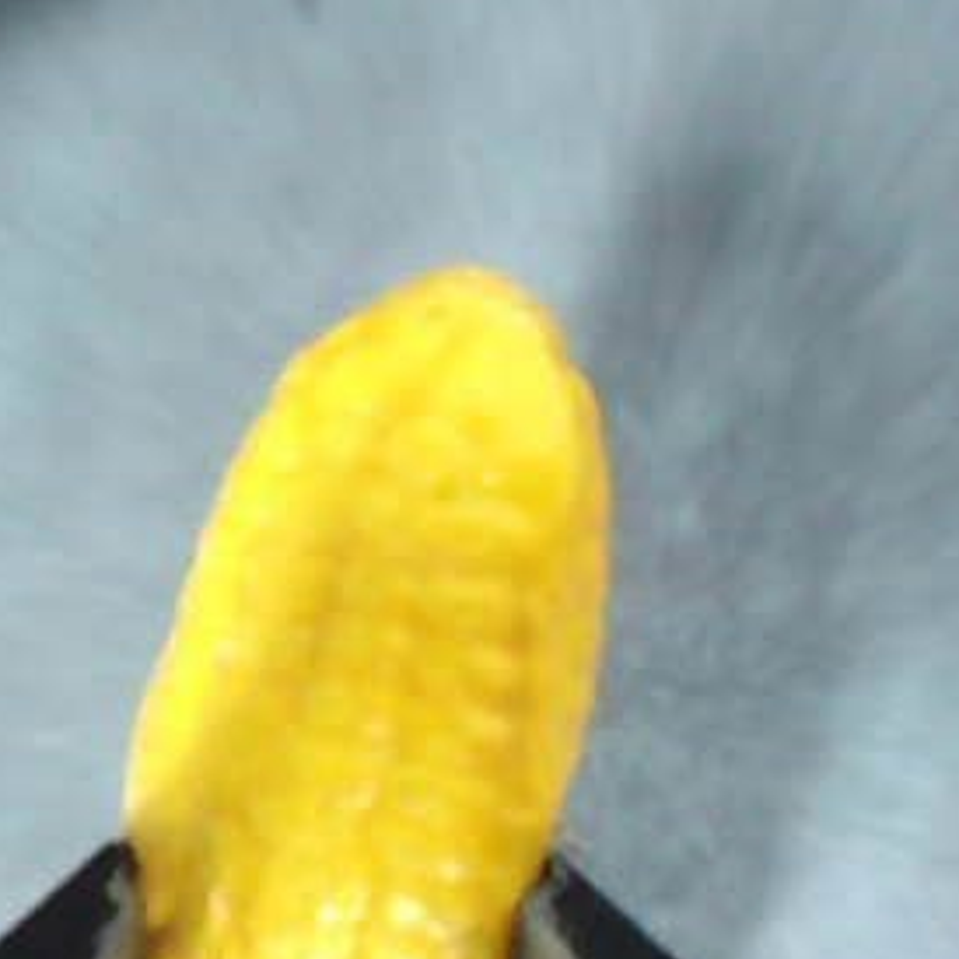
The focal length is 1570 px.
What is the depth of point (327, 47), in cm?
19.0
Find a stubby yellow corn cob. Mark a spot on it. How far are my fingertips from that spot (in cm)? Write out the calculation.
Where the fingertips would meet: at (341, 884), depth ≈ 13.4 cm
Stubby yellow corn cob: at (365, 705), depth ≈ 11.6 cm
Ahead = object depth − fingertip depth = 11.6 − 13.4 = -1.8 cm
Right of the fingertips ≈ 0.2 cm
Down from the fingertips ≈ -1.7 cm
Distance = √(ahead² + right² + down²) = √((-1.8)² + 0.2² + (-1.7)²) = 2.5 cm
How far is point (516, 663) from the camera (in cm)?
11.7
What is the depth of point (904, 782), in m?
0.194
